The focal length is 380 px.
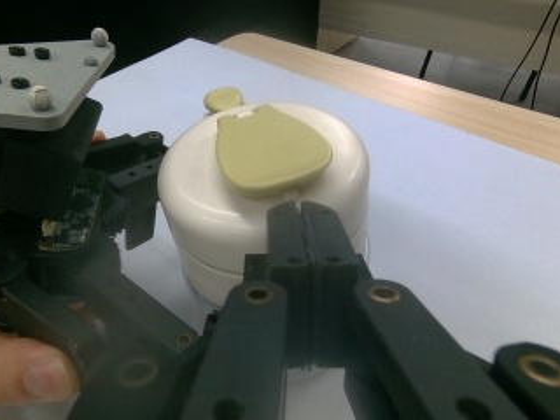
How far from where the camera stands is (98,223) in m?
0.14

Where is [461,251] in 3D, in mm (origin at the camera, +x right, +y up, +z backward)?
(112, -26, -239)

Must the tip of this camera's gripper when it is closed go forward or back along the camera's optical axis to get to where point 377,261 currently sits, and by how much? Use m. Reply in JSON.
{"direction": "forward", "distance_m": 0.126}

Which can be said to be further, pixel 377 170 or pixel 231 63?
pixel 231 63

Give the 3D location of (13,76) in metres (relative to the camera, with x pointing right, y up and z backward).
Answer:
(-0.072, 0.036, -0.099)

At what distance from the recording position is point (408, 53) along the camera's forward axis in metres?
1.85

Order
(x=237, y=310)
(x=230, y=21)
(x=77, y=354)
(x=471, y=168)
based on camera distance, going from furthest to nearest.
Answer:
1. (x=230, y=21)
2. (x=471, y=168)
3. (x=77, y=354)
4. (x=237, y=310)

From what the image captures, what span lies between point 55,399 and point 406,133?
0.31 metres

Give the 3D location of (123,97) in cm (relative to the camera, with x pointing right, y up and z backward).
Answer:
(-17.6, 12.7, -41.9)

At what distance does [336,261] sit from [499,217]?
0.722 feet

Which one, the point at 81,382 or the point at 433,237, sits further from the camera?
the point at 433,237

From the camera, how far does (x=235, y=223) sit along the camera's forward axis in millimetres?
99

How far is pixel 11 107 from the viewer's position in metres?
0.09

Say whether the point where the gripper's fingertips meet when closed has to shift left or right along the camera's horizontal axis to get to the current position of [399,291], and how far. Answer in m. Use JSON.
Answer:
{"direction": "right", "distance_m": 0.018}

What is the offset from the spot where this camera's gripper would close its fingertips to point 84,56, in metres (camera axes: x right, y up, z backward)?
(-0.067, 0.058, -0.007)

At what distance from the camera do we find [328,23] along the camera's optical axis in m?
1.52

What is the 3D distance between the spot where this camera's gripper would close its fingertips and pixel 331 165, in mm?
25

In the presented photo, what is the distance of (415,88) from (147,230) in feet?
1.13

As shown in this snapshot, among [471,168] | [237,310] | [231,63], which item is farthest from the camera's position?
[231,63]

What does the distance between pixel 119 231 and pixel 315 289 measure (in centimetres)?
11.0

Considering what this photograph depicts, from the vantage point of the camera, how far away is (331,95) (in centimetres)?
38.4

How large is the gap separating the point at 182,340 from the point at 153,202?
90 millimetres

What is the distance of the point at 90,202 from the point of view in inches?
5.52

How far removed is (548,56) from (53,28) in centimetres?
131.1

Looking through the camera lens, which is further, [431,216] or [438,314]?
[431,216]

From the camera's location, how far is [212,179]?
11.4 cm

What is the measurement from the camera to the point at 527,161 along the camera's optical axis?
0.29m
